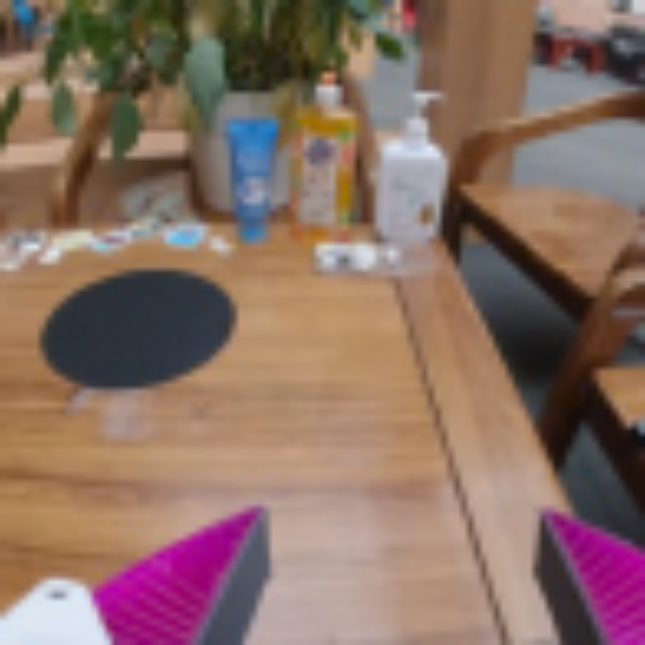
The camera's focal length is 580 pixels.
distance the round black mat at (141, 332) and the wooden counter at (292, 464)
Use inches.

9.2

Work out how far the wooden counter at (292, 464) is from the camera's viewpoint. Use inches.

17.4

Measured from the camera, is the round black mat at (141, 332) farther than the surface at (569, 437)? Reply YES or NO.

NO.

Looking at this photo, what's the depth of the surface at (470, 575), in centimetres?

35.5

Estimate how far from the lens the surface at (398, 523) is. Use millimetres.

394

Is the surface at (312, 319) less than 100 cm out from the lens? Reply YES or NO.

YES.

